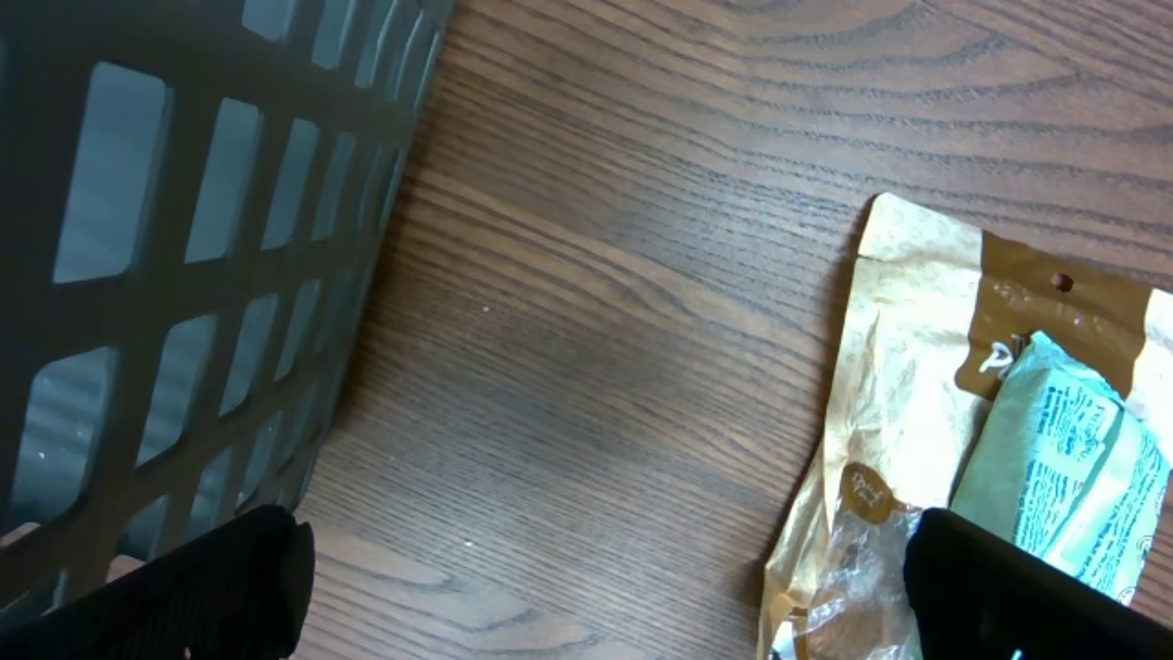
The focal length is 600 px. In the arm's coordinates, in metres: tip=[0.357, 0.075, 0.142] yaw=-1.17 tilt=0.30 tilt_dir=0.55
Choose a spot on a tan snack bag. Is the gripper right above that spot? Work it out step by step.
Tan snack bag: pixel (959, 290)
Where the gripper would land: (603, 354)
Gap right in the image ≈ 0.130 m
Gap up in the image ≈ 0.031 m
Image right, in the arm's axes = (cos(yaw), sin(yaw)) = (cos(-1.17), sin(-1.17)) = (0.390, -0.921)
Image up, in the arm's axes = (-sin(yaw), cos(yaw)) = (0.921, 0.390)
Move = gap right * image right + gap up * image up = 0.130 * (0.390, -0.921) + 0.031 * (0.921, 0.390) = (0.079, -0.108) m
Goal = tip + move = (0.357, 0.075) + (0.079, -0.108) = (0.436, -0.033) m
Distance to move = sqrt(0.079^2 + (-0.108)^2) = 0.134 m
Lined up (within 0.02 m)? 0.134 >= 0.02, so no
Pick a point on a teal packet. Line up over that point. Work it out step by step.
Teal packet: pixel (1065, 477)
Where the gripper would land: (603, 354)
Gap right in the image ≈ 0.155 m
Gap up in the image ≈ -0.027 m
Image right, in the arm's axes = (cos(yaw), sin(yaw)) = (cos(-1.17), sin(-1.17)) = (0.390, -0.921)
Image up, in the arm's axes = (-sin(yaw), cos(yaw)) = (0.921, 0.390)
Move = gap right * image right + gap up * image up = 0.155 * (0.390, -0.921) + (-0.027) * (0.921, 0.390) = (0.036, -0.153) m
Goal = tip + move = (0.357, 0.075) + (0.036, -0.153) = (0.393, -0.078) m
Distance to move = sqrt(0.036^2 + (-0.153)^2) = 0.157 m
Already lined up (within 0.02 m)? 0.157 >= 0.02, so no
